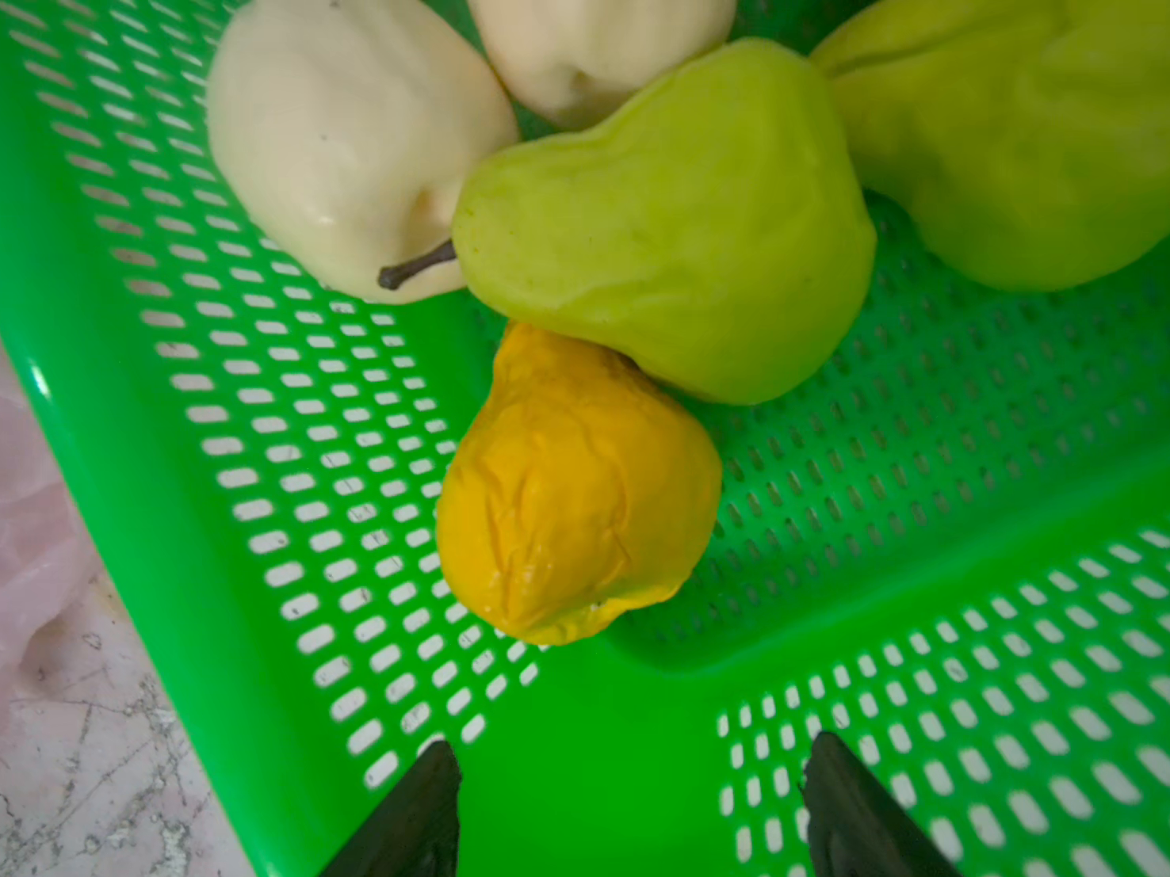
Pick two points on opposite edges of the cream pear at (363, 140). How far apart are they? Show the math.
Physical size ~ 5.9 cm
Edges: (207, 83), (464, 177)
Size in pixels = sqrt((464 - 207)**2 + (177 - 83)**2) = 274 px
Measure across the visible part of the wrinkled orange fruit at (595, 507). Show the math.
Physical size ~ 6.1 cm
Edges: (457, 450), (703, 552)
Size in pixels = sqrt((703 - 457)**2 + (552 - 450)**2) = 266 px
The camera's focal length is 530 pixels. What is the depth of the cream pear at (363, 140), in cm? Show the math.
Distance = focal length * physical size / size in pixels = 530 * 5.9 / 274 = 11.4 cm
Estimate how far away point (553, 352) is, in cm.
12.1
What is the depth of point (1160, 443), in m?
0.139
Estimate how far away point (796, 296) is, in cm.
10.4
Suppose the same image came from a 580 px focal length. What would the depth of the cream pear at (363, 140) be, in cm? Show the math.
Distance = focal length * physical size / size in pixels = 580 * 5.9 / 274 = 12.5 cm
